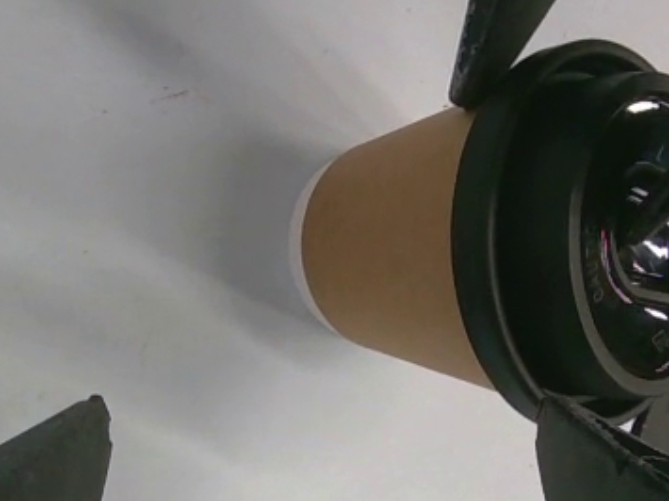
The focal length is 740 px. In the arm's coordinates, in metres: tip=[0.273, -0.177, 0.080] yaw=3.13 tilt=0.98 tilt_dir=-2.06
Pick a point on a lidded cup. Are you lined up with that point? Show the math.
Lidded cup: at (389, 262)
Where the gripper would land if lowered vertically: (177, 385)
Offset right in the image ≈ 0.036 m
Offset up in the image ≈ 0.033 m
Image right, in the arm's axes = (cos(yaw), sin(yaw)) = (cos(3.13), sin(3.13)) = (-1.000, 0.012)
Image up, in the arm's axes = (-sin(yaw), cos(yaw)) = (-0.012, -1.000)
Move = offset right × image right + offset up × image up = 0.036 × (-1.000, 0.012) + 0.033 × (-0.012, -1.000) = (-0.036, -0.033) m
New position = tip + move = (0.273, -0.177) + (-0.036, -0.033) = (0.237, -0.210) m
Length of the move = √((-0.036)² + (-0.033)²) = 0.049 m
Lined up (within 0.02 m)? 0.049 ≥ 0.02, so no
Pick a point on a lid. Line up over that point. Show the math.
Lid: at (643, 236)
Where the gripper would land if lowered vertically: (177, 385)
Offset right in the image ≈ 0.067 m
Offset up in the image ≈ 0.038 m
Image right, in the arm's axes = (cos(yaw), sin(yaw)) = (cos(3.13), sin(3.13)) = (-1.000, 0.012)
Image up, in the arm's axes = (-sin(yaw), cos(yaw)) = (-0.012, -1.000)
Move = offset right × image right + offset up × image up = 0.067 × (-1.000, 0.012) + 0.038 × (-0.012, -1.000) = (-0.067, -0.037) m
New position = tip + move = (0.273, -0.177) + (-0.067, -0.037) = (0.206, -0.214) m
Length of the move = √((-0.067)² + (-0.037)²) = 0.077 m
Lined up before the move (within 0.02 m)? 0.077 ≥ 0.02, so no
